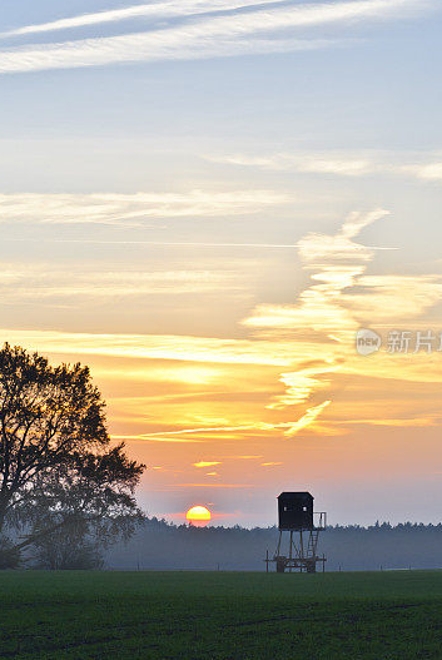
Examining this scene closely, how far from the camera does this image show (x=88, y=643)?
4635cm

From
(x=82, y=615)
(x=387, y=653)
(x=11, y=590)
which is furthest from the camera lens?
(x=11, y=590)

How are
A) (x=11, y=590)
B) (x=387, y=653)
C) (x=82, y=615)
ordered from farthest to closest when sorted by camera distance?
1. (x=11, y=590)
2. (x=82, y=615)
3. (x=387, y=653)

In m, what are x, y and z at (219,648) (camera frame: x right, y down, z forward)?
(-0.06, 13.95, 44.58)

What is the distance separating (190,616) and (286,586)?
84.0 feet

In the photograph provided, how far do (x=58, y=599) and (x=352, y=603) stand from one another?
17682 millimetres

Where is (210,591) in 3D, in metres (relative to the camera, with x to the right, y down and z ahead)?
(-0.69, 17.98, 69.85)

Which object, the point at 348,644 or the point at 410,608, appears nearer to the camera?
the point at 348,644

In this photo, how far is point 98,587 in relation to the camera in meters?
72.4

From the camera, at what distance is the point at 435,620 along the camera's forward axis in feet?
169

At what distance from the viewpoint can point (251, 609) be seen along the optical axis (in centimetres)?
5682

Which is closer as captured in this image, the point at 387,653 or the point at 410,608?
the point at 387,653

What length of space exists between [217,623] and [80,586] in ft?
80.2

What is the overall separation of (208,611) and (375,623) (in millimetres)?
9572

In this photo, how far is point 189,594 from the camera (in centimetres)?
6648

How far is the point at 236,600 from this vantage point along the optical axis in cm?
6175

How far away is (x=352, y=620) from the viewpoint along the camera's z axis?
51837 mm

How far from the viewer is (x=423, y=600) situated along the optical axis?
60.6 m

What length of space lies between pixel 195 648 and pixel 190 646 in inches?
14.3

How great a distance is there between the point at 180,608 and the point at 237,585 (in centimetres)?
2311

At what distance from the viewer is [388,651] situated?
4335 cm

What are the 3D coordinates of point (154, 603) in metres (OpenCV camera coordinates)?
(-3.90, 16.08, 59.90)

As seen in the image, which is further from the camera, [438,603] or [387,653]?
[438,603]
